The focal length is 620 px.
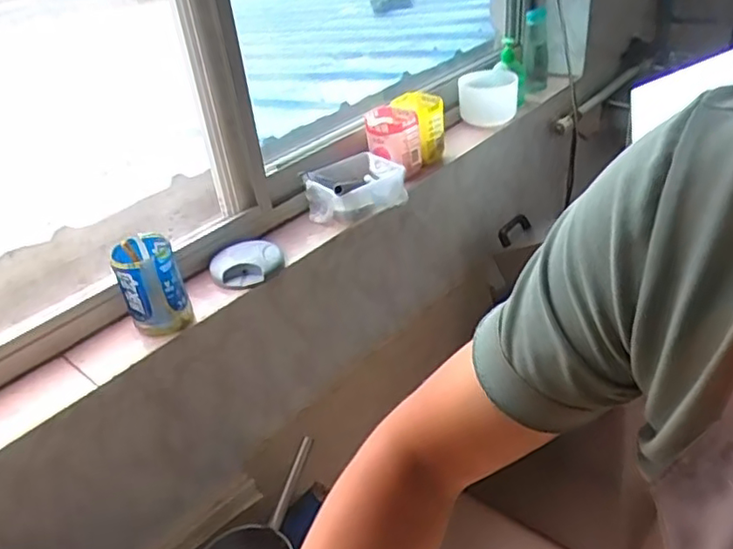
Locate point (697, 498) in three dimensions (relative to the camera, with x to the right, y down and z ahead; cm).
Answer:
(16.0, 10.9, 29.9)

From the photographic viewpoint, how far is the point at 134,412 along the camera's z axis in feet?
2.898

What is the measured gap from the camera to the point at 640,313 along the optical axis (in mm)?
287

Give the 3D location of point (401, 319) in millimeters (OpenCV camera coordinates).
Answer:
(76, 96, 1324)

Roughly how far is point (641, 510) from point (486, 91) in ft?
3.468

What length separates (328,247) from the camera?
1.064m

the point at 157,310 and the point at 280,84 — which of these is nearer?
the point at 157,310

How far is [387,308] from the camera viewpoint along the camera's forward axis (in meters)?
1.274

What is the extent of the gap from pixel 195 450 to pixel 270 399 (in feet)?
0.494

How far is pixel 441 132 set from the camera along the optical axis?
1251 millimetres

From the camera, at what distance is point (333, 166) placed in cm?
118.0

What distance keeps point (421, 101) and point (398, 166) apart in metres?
0.189

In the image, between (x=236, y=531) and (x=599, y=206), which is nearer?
(x=599, y=206)

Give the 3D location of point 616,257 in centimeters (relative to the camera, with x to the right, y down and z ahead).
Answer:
(11.8, -0.8, 29.1)

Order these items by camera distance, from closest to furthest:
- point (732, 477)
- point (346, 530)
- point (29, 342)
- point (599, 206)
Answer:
point (732, 477) < point (599, 206) < point (346, 530) < point (29, 342)

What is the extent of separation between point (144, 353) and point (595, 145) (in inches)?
49.13

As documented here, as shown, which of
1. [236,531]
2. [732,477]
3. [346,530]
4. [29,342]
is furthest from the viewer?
[236,531]

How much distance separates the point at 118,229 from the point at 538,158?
979 millimetres

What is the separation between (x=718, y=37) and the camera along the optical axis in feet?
6.368

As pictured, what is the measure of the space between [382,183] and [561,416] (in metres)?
0.789

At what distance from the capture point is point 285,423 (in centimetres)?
112.0

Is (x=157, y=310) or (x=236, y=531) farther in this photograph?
(x=236, y=531)

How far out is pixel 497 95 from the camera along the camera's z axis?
1.398m
